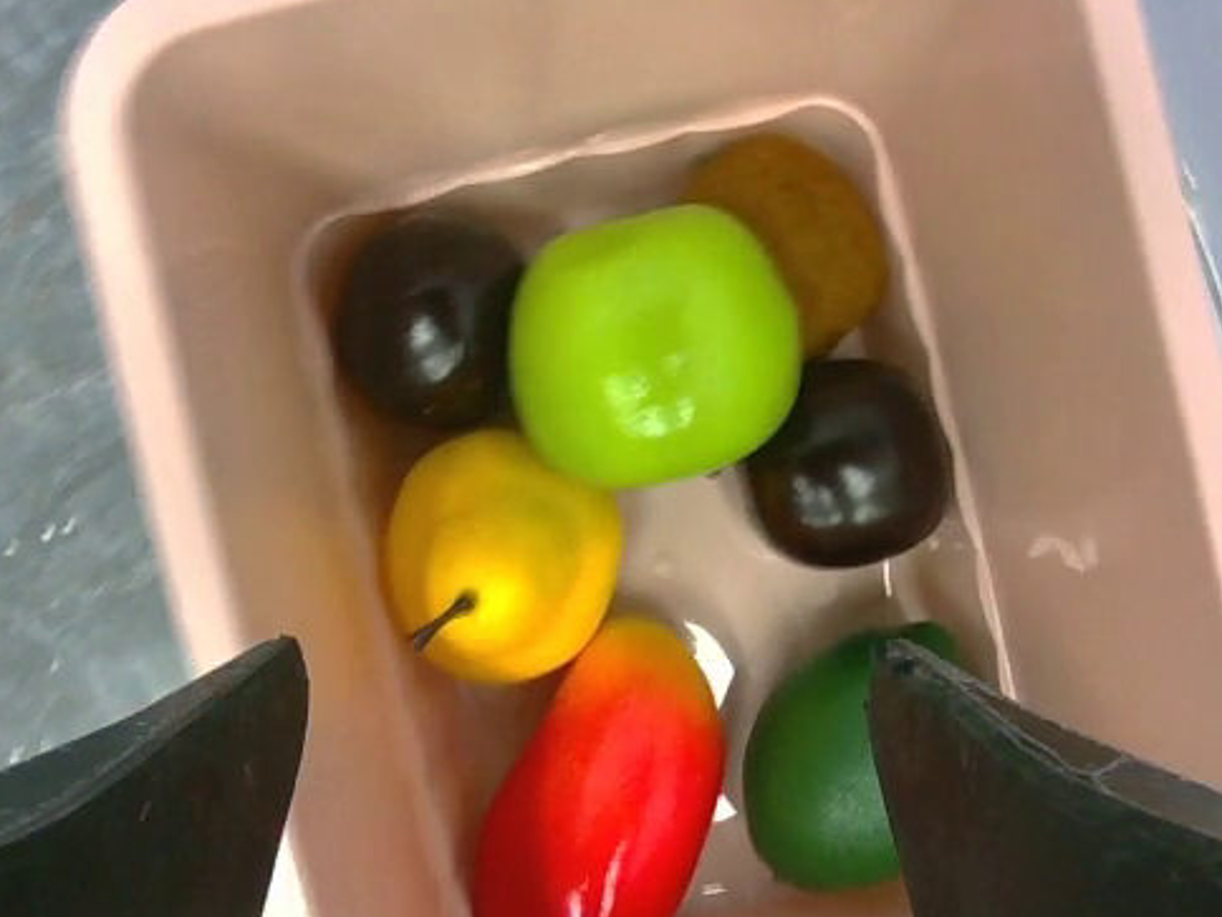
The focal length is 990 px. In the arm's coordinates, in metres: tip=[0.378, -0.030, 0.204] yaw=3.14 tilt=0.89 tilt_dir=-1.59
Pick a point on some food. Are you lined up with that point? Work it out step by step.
Food: pixel (599, 817)
Going straight down, the gripper lands at: (577, 603)
Offset right in the picture: about 0.006 m
Offset up in the picture: about -0.060 m
Picture right, in the arm's axes = (cos(yaw), sin(yaw)) = (cos(3.14), sin(3.14)) = (-1.000, 0.002)
Picture up, in the arm's axes = (-sin(yaw), cos(yaw)) = (-0.002, -1.000)
Move = offset right * picture right + offset up * picture up = 0.006 * (-1.000, 0.002) + (-0.060) * (-0.002, -1.000) = (-0.006, 0.060) m
Goal = tip + move = (0.378, -0.030) + (-0.006, 0.060) = (0.372, 0.030) m
Length of the move = sqrt((-0.006)^2 + 0.060^2) = 0.060 m
Lined up (within 0.02 m)? 0.060 >= 0.02, so no
